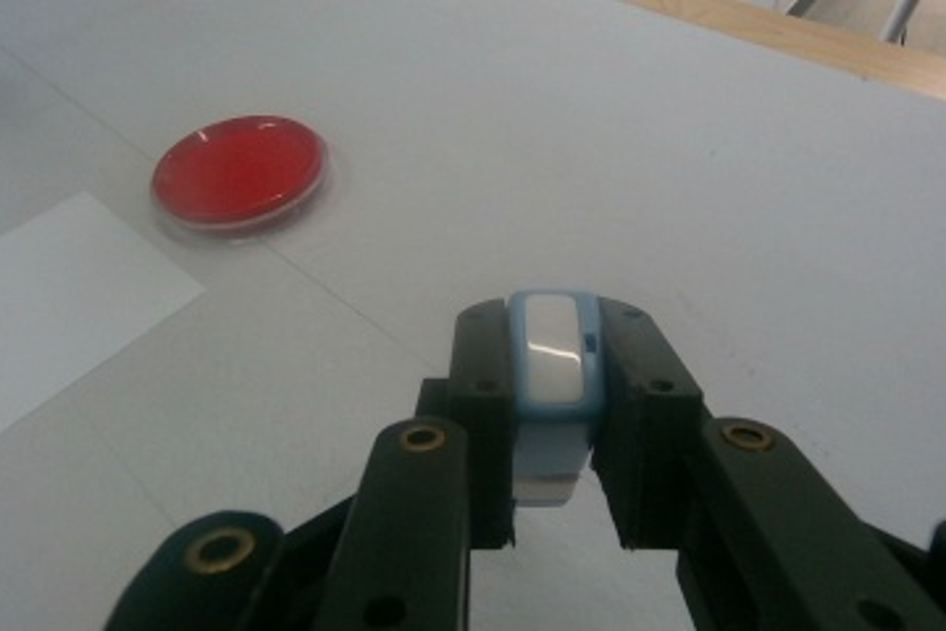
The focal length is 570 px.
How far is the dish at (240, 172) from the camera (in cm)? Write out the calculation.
Physical size ≈ 7.7 cm
Opposite edges: (158, 200), (325, 145)
Size in the image = √((325 − 158)² + (200 − 145)²) = 176 px
Distance from the camera = focal length × physical size / size in the image = 570 × 7.7 / 176 = 24.9 cm
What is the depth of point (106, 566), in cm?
16.6
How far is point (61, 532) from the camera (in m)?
0.173
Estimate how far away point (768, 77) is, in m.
0.325
